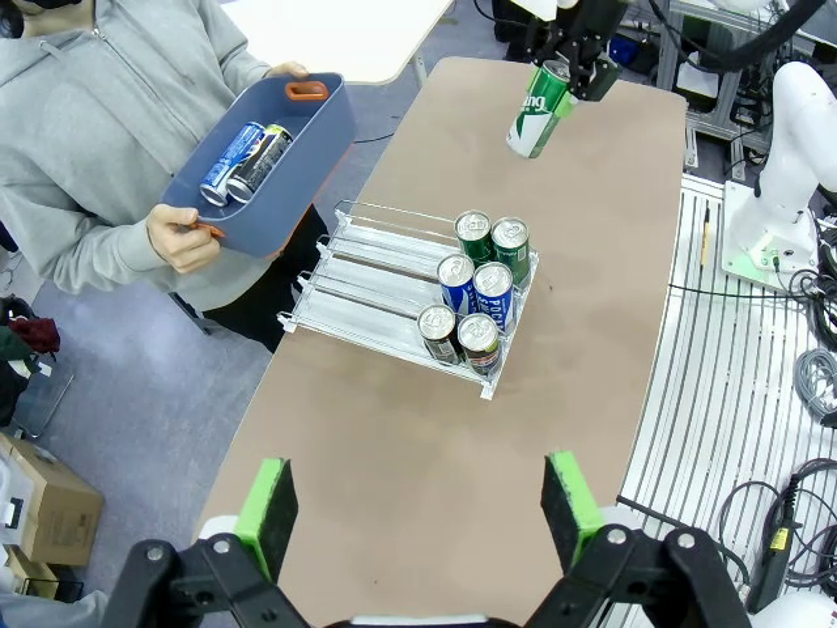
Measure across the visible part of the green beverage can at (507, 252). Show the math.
Physical size ≈ 4.6 cm
Opposite edges: (496, 252), (529, 252)
Size in the image = 529 - 496 = 33 px
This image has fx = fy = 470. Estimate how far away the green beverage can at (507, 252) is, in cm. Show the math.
Distance = focal length × physical size / size in the image = 470 × 4.6 / 33 = 65.5 cm
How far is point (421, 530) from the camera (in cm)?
62.3
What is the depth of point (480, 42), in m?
2.471
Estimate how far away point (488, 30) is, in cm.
251.6
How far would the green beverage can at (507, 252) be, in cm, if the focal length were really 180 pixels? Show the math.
Distance = focal length × physical size / size in the image = 180 × 4.6 / 33 = 25.1 cm
